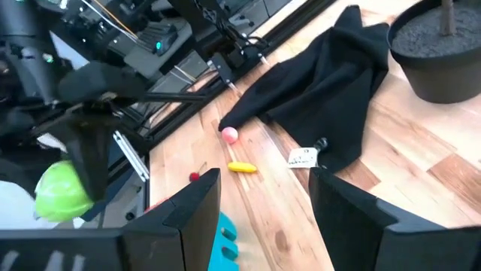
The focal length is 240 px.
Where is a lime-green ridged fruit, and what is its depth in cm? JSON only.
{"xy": [64, 202], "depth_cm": 20.3}
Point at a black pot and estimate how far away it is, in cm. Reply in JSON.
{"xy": [443, 76], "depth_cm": 27.5}
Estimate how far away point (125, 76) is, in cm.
21.5
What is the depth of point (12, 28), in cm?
21.4
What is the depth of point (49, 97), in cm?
21.1
